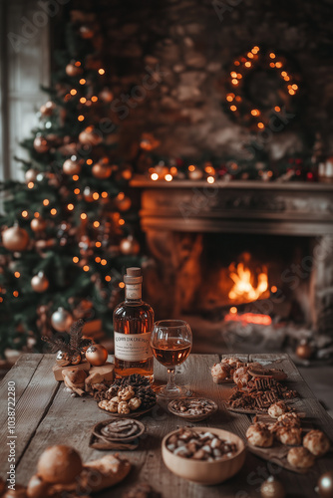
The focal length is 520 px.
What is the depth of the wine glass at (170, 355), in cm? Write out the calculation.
Opposite edges: (171, 319), (171, 398)
Real size: about 19.0 cm
Size in pixels = 398 - 319 = 79 px
Depth = focal length * real size / size in pixels = 520 * 19.0 / 79 = 125.1 cm
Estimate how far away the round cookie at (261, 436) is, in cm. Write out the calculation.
Opposite edges: (245, 434), (273, 434)
Real size: about 5.4 cm
Size in pixels = 273 - 245 = 28 px
Depth = focal length * real size / size in pixels = 520 * 5.4 / 28 = 100.3 cm
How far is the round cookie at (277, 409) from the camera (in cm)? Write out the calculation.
Opposite edges: (268, 415), (285, 403)
Real size: about 4.5 cm
Size in pixels = sqrt((285 - 268)^2 + (415 - 403)^2) = 21 px
Depth = focal length * real size / size in pixels = 520 * 4.5 / 21 = 111.4 cm
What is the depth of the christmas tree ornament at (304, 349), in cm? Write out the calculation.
Opposite edges: (304, 339), (304, 359)
Real size: about 12.9 cm
Size in pixels = 359 - 339 = 20 px
Depth = focal length * real size / size in pixels = 520 * 12.9 / 20 = 335.4 cm
